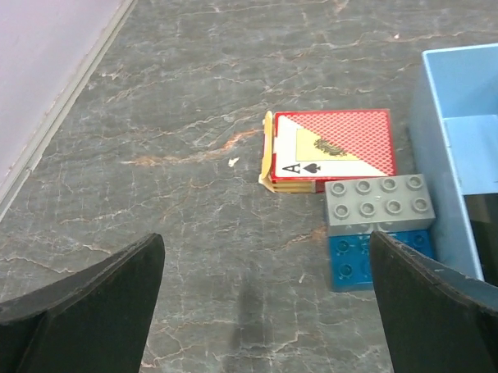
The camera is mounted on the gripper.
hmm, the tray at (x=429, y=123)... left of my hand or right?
Right.
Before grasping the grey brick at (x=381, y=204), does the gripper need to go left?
No.
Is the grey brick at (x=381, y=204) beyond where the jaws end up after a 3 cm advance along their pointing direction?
Yes.
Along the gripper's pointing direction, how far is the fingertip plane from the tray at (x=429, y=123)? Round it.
0.10 m.
